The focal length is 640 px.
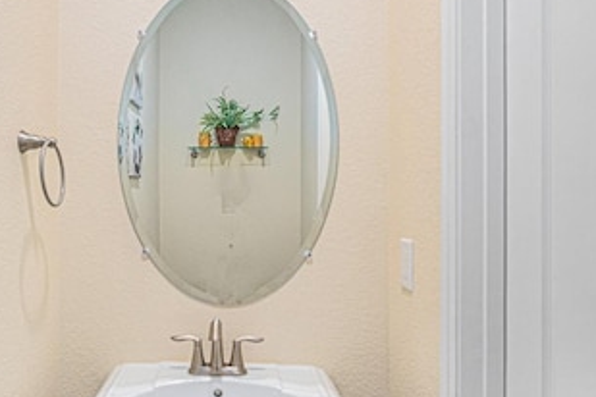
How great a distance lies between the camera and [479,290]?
3.99 ft

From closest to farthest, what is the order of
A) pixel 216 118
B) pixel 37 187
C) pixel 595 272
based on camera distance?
1. pixel 595 272
2. pixel 37 187
3. pixel 216 118

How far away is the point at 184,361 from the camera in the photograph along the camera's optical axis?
1.69 meters

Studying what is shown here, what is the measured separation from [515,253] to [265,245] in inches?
28.8

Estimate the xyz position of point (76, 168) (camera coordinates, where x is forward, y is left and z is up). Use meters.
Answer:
(1.68, 0.61, 0.08)

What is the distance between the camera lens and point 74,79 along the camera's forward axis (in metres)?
1.69

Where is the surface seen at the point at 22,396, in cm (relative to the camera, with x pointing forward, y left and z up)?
(135, 61, -44)

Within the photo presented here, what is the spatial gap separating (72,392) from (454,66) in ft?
4.10

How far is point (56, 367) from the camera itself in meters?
1.64

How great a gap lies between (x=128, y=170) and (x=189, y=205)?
193 millimetres

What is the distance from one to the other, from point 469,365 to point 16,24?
115 cm

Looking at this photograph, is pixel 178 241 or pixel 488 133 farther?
pixel 178 241

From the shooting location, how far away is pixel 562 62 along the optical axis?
105 centimetres

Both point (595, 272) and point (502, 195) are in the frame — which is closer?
point (595, 272)

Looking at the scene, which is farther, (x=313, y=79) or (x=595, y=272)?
(x=313, y=79)

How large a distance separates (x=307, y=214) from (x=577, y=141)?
850 millimetres

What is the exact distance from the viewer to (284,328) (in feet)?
5.65

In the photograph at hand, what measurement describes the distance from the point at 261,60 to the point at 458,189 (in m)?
0.75

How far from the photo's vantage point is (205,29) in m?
1.74

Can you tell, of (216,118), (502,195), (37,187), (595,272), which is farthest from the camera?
(216,118)

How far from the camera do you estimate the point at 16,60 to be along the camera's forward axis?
1.32 m

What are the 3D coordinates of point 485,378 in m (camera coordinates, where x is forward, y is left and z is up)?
(1.21, -0.33, -0.33)

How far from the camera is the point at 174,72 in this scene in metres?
1.74
